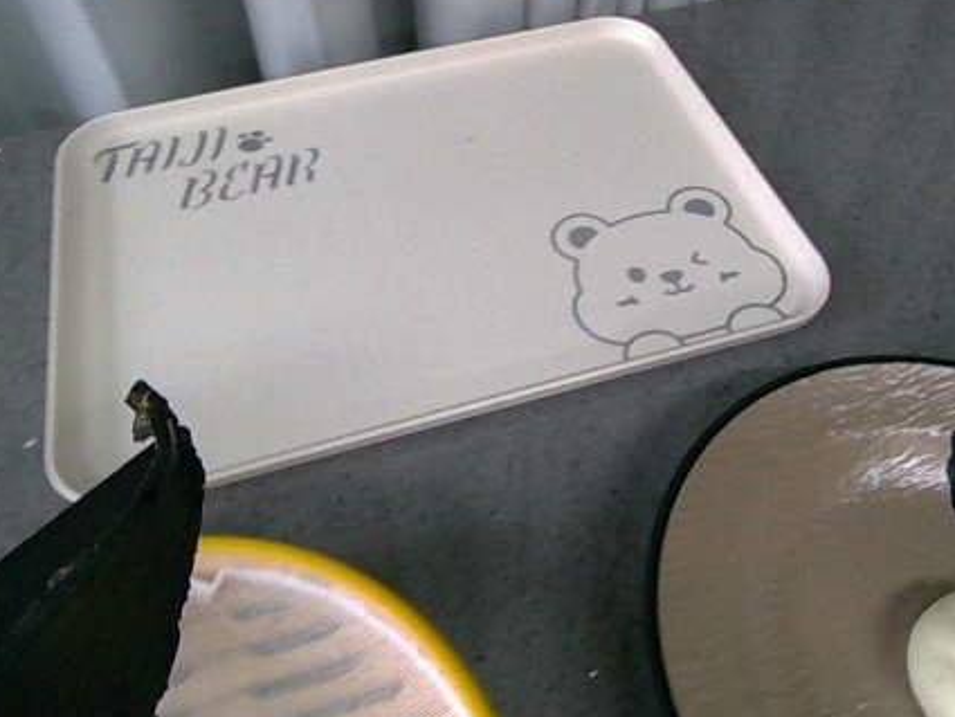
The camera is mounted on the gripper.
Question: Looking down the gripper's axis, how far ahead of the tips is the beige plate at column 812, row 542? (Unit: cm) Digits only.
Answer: 16.6

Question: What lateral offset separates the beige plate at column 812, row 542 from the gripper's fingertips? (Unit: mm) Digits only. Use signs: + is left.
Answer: -115

